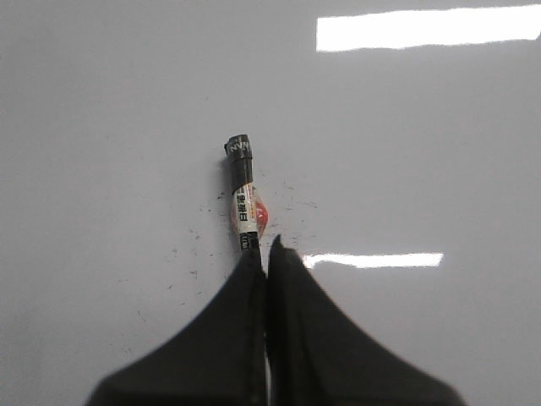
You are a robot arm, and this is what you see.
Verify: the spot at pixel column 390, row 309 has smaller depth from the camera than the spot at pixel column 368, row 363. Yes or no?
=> No.
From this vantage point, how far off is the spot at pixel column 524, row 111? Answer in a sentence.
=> I'd estimate 36.7 cm.
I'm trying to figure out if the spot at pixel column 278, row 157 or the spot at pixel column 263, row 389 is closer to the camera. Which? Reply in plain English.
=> The spot at pixel column 263, row 389, by the look of it.
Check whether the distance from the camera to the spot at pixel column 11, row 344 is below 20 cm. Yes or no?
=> No.
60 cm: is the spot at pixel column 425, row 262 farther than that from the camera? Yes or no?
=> No.
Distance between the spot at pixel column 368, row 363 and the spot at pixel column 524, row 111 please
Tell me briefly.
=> Approximately 37.7 cm.
